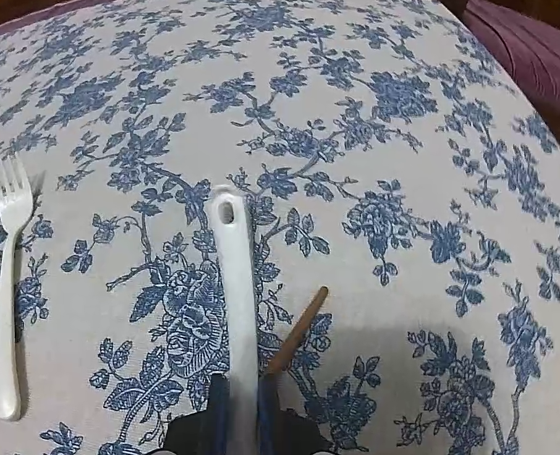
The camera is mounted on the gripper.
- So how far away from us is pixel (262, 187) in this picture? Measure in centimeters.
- 18.8 cm.
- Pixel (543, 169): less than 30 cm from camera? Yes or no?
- Yes.
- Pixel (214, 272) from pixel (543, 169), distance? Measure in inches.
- 8.7 in.
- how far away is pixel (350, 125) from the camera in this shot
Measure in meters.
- 0.222 m.
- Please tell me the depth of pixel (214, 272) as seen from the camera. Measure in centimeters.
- 15.7 cm.
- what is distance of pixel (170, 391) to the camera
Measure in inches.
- 4.9 in.
